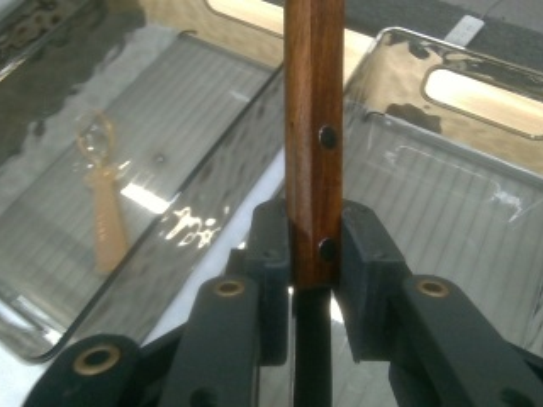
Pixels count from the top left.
Find the depth of the surface at (104, 197). Answer in cm.
Answer:
26.9 centimetres
the surface at (401, 233) further from lens than the dark wooden utensil handle at (314, 102)
(Y/N)
Answer:
Y
Can you tell how far the pale wooden utensil at (106, 217) is from the camera in cm?
Answer:
26.2 centimetres
The surface at (102, 207): less than 40 centimetres from camera? (Y/N)
Answer:
Y
Distance from the dark wooden utensil handle at (314, 102) to the pale wooden utensil at (106, 217) in cm?
Answer:
22.8 centimetres
